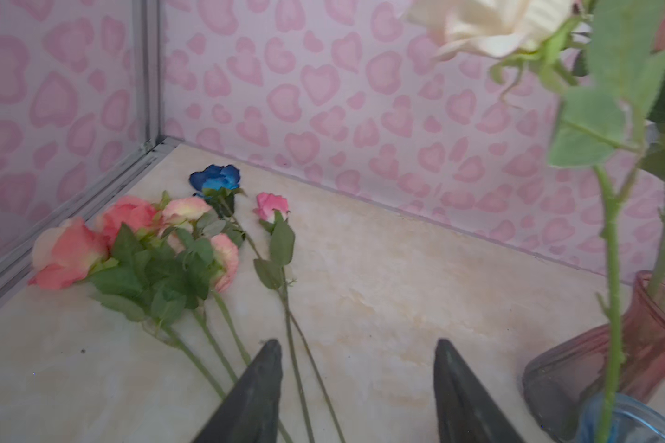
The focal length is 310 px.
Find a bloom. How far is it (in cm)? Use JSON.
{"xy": [68, 247], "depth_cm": 33.8}
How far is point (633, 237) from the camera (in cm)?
72.2
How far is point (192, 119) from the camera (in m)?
0.63
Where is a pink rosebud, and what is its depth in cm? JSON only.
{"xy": [223, 245], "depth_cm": 40.0}
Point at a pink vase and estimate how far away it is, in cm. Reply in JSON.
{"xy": [563, 375], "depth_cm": 38.4}
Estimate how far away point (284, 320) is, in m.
0.40
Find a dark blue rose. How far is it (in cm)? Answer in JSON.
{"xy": [220, 176], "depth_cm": 49.1}
